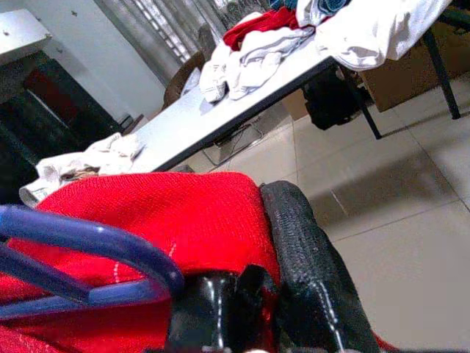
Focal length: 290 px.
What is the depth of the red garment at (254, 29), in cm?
71.7
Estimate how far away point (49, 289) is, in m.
0.06
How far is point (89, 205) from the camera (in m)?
0.08
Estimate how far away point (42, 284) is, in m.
0.06
